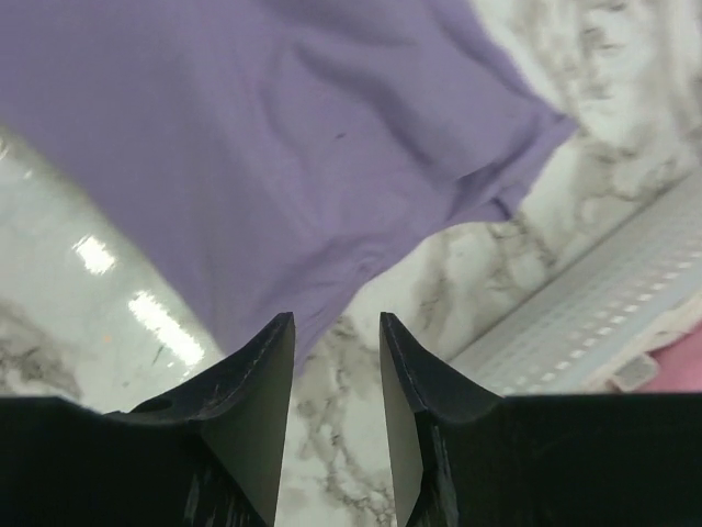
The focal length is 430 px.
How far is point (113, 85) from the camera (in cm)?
20.7
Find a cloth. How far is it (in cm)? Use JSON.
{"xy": [276, 147], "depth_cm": 24.0}
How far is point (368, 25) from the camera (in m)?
0.237
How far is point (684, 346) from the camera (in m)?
0.293
